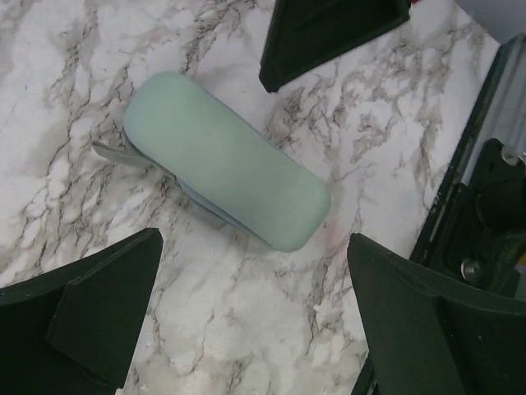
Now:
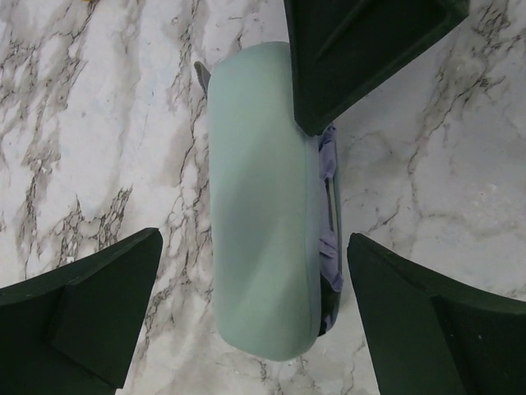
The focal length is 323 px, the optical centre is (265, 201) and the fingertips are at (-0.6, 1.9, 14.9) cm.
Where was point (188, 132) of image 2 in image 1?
[64, 131]
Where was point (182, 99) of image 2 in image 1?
[62, 100]
